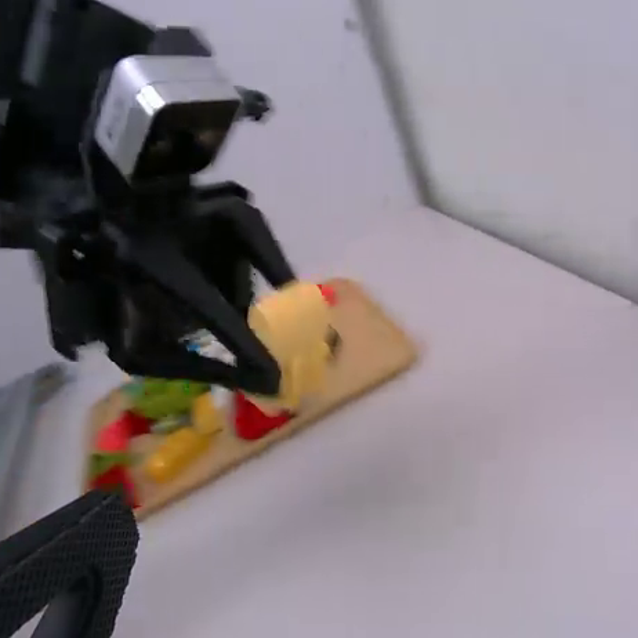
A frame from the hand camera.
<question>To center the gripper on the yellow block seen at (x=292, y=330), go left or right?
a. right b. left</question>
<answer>b</answer>
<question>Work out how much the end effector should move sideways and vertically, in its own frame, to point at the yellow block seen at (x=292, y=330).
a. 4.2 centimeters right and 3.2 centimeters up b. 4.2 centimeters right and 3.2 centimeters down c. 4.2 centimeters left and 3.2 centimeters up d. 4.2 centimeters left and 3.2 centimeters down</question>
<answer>d</answer>
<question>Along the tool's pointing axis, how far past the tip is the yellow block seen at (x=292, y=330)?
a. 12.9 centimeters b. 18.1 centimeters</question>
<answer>a</answer>
